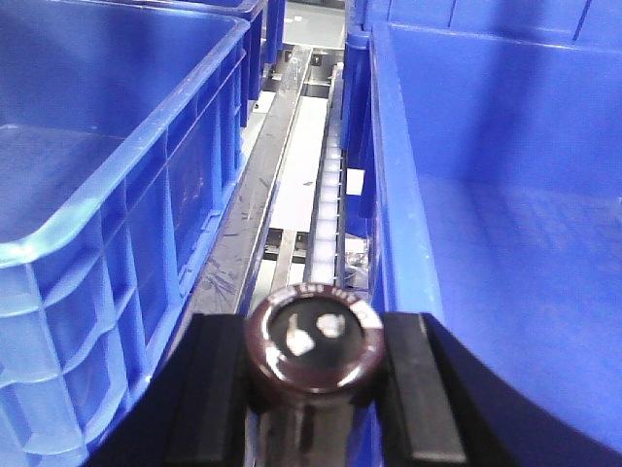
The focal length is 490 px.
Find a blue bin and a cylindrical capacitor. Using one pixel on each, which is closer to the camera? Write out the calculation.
Blue bin: at (121, 161), depth ≈ 23.9 cm
Cylindrical capacitor: at (314, 336), depth ≈ 9.5 cm
Compare the depths: 9.5 < 23.9
Answer: cylindrical capacitor
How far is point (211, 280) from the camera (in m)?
0.402
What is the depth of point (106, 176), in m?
0.226
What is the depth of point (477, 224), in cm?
48.7
